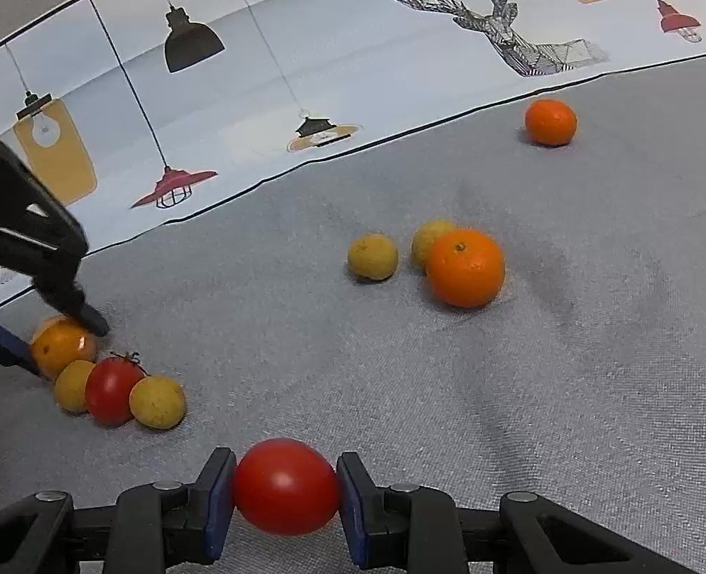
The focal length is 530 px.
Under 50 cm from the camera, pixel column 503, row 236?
Yes
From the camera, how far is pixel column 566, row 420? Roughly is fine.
19 cm or so.
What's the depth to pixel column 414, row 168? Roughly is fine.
It's 36 cm away.
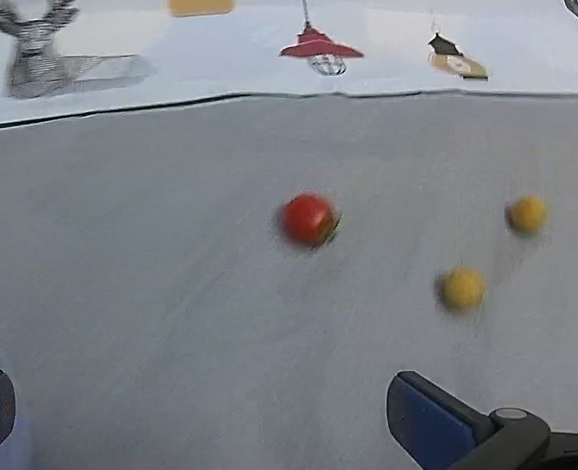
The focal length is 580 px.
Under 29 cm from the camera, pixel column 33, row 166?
No
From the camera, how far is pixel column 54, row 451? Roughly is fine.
25 cm or so.
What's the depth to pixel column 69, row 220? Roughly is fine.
It's 34 cm away.
